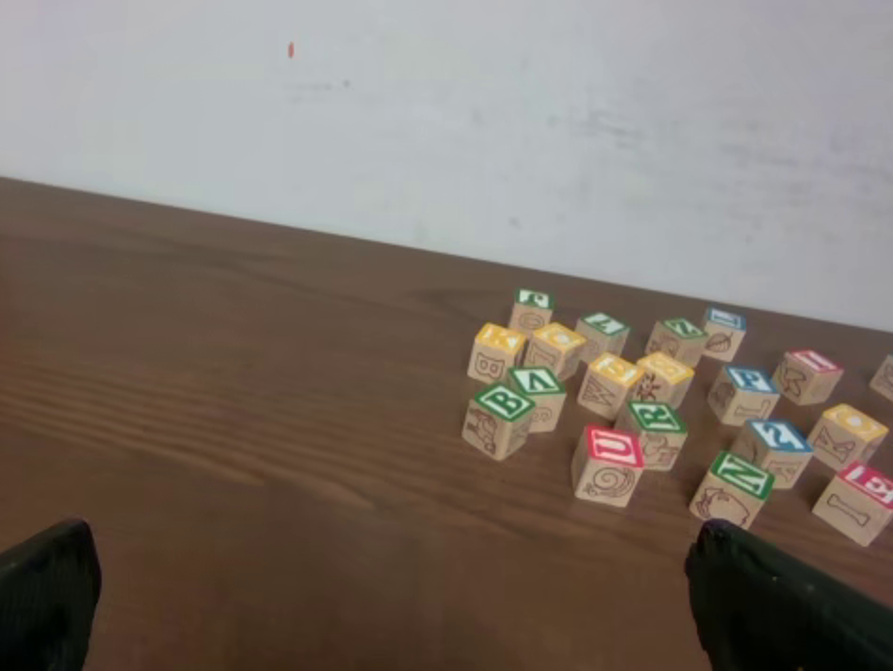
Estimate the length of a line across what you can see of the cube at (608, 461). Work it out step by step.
Actual size ≈ 4.1 cm
Edge pixels: (600, 502), (615, 430)
Size in the image = √((615 − 600)² + (502 − 430)²) = 74 px
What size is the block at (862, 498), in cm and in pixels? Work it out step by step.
Actual size ≈ 3.8 cm
Edge pixels: (842, 530), (879, 474)
Size in the image = √((879 − 842)² + (530 − 474)²) = 67 px
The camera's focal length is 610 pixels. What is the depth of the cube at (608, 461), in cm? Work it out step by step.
Depth = focal length × actual size / size in the image = 610 × 4.1 / 74 = 33.8 cm
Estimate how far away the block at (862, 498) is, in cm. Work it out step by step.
Depth = focal length × actual size / size in the image = 610 × 3.8 / 67 = 34.6 cm
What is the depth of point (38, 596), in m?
0.08
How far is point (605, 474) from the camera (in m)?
0.33
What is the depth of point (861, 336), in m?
0.58
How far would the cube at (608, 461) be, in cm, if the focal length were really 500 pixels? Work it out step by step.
Depth = focal length × actual size / size in the image = 500 × 4.1 / 74 = 27.7 cm
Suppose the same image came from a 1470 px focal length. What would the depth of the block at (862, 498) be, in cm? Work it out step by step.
Depth = focal length × actual size / size in the image = 1470 × 3.8 / 67 = 83.4 cm
